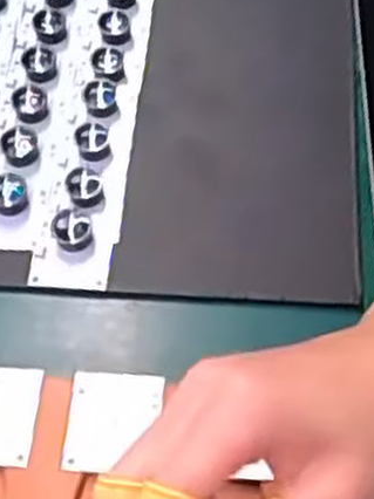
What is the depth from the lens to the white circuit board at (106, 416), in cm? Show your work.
Edge pixels: (68, 410), (160, 410)
True span parallel to the image plane ≈ 4.5 cm
Apparent span = 160 - 68 = 92 px
Focal length ≈ 930 px
Depth = focal length × true span / apparent span = 930 × 4.5 / 92 = 45.5 cm
